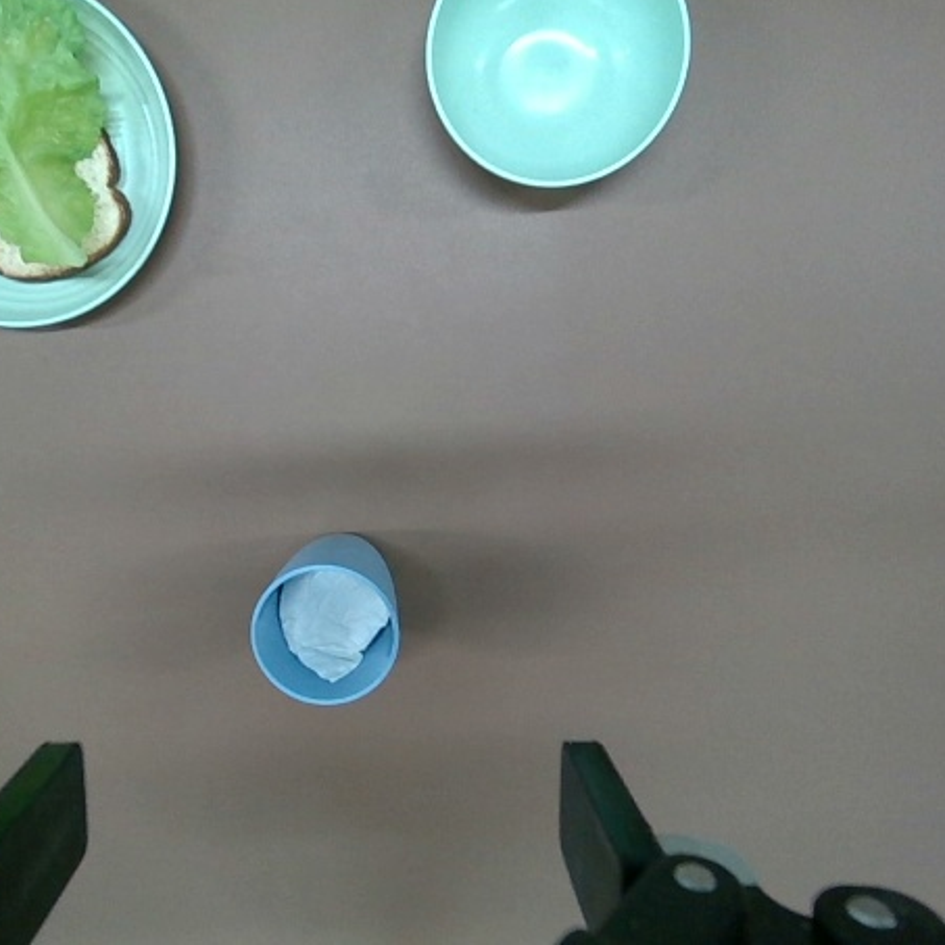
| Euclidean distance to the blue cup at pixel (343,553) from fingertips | 11.7in. |
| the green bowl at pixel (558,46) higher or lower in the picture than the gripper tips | Higher. |
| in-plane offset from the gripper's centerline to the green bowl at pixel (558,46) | 4.4in to the right / 10.4in up. |
